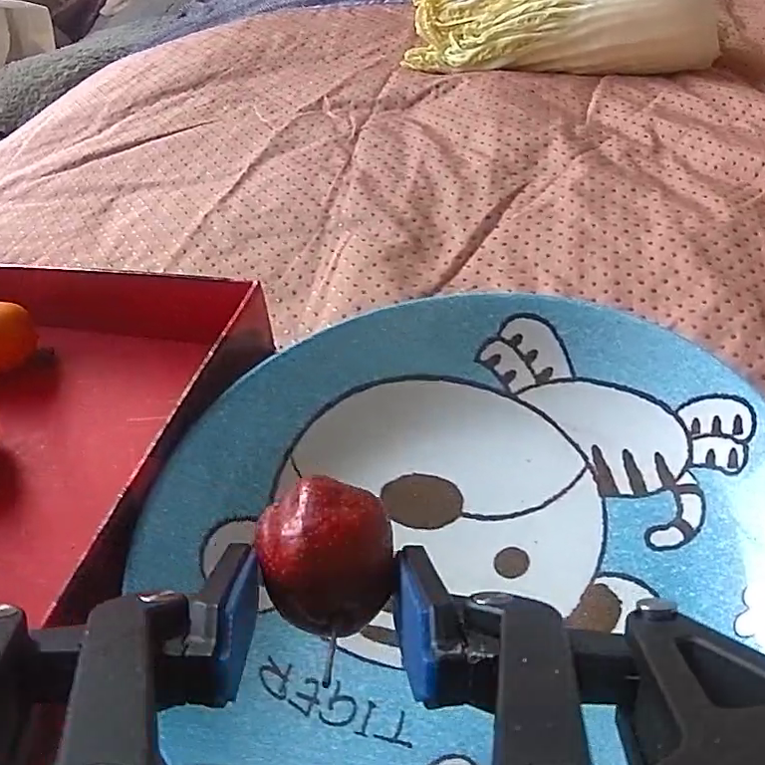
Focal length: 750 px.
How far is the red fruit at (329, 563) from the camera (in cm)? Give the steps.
Real span ≈ 3.0 cm
Opposite edges: (307, 478), (348, 634)
Span in pixels = √((348 - 307)² + (634 - 478)²) = 161 px
Distance = focal length · real span / span in pixels = 750 · 3.0 / 161 = 14.0 cm
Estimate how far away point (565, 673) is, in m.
0.076
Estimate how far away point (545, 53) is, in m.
0.416
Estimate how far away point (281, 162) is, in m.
0.401
